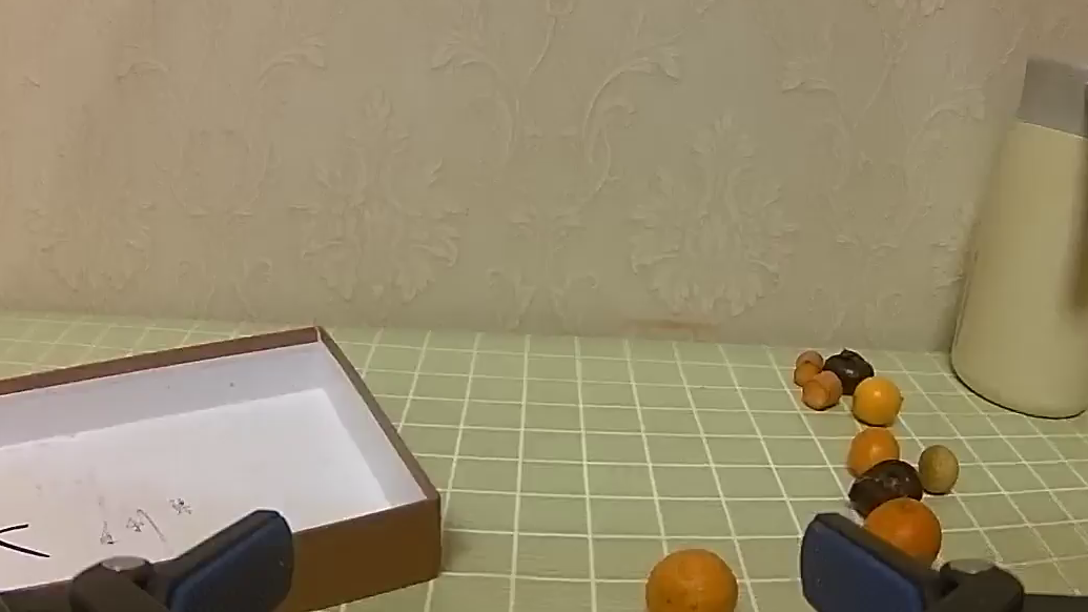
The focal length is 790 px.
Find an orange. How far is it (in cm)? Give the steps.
Pixel: (692, 595)
Endpoints: (644, 595), (738, 595)
Apparent size = 738 - 644 = 94 px
True size ≈ 4.0 cm
Distance = focal length × true size / apparent size = 790 × 4.0 / 94 = 33.6 cm
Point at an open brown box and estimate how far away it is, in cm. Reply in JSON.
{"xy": [98, 462], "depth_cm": 40.3}
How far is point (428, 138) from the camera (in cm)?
57.6
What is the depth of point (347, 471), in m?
0.425
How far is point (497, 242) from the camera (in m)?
0.608
